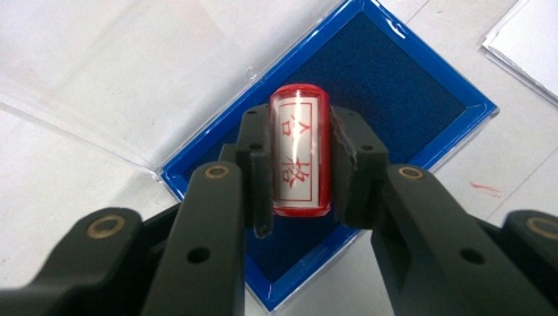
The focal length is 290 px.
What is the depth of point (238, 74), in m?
0.15
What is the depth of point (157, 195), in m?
0.15
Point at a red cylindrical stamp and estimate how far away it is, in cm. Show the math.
Location: (299, 102)
Opposite edges: (300, 84), (300, 216)
Apparent span = 216 - 84 = 132 px
True span ≈ 4.7 cm
Distance from the camera = focal length × true span / apparent span = 290 × 4.7 / 132 = 10.3 cm
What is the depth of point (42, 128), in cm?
16.6
